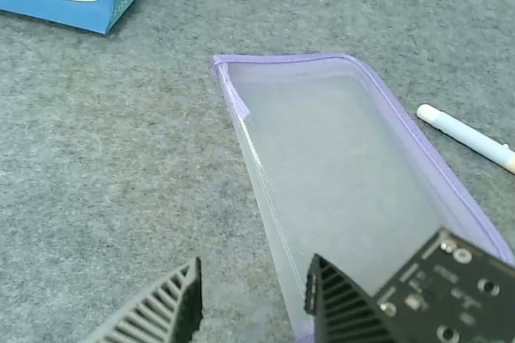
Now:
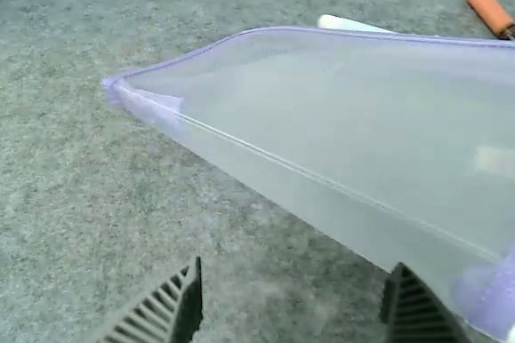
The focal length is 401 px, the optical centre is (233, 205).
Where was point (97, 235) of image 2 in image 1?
[178, 244]
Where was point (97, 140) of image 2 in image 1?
[196, 159]
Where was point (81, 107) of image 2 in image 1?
[188, 126]
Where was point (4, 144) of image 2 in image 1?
[114, 140]
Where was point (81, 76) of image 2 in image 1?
[193, 99]
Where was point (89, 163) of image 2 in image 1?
[185, 177]
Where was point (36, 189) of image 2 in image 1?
[133, 187]
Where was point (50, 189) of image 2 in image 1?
[145, 191]
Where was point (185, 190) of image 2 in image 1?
[264, 225]
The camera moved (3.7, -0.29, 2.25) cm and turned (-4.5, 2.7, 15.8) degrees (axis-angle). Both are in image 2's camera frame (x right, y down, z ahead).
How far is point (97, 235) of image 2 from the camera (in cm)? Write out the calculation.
Same point in image 1: (178, 244)
Lens distortion: small
With the camera's turn undone = (178, 244) rotated by (4.5, -2.7, -15.8) degrees = (168, 229)
Shift in x = 168 - 97 = 71 px
Pixels from centre = 168 - 233 = -65 px
Depth = (focal length * move right - pixels from centre * move ahead) / shift = (401 * 3.7 - (-65) * 2.25) / 71 = (1483.7 - (-146.25)) / 71 = 1629.95 / 71 = 23.0 cm
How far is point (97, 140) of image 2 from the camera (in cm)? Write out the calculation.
Same point in image 1: (196, 159)
Lens distortion: small
With the camera's turn undone = (196, 159) rotated by (4.5, -2.7, -15.8) degrees = (161, 141)
Shift in x = 161 - 97 = 64 px
Pixels from centre = 161 - 233 = -72 px
Depth = (focal length * move right - pixels from centre * move ahead) / shift = (401 * 3.7 - (-72) * 2.25) / 64 = (1483.7 - (-162)) / 64 = 1645.7 / 64 = 25.7 cm
